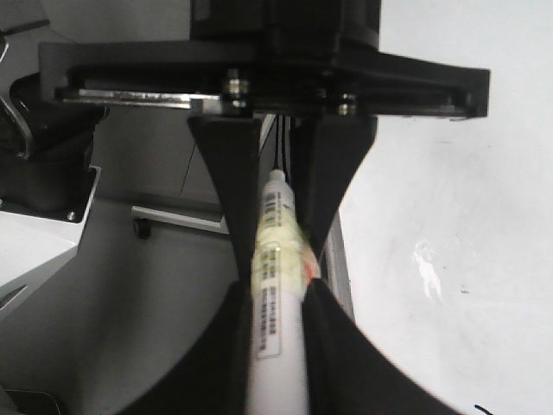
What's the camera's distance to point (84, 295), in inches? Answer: roughly 46.6 in
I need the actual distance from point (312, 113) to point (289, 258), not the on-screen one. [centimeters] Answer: roughly 5.3 cm
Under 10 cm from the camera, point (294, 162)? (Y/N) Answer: N
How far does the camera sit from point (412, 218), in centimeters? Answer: roughly 41.3 cm
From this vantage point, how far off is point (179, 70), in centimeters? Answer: roughly 13.1 cm
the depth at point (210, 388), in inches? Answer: roughly 2.7 in
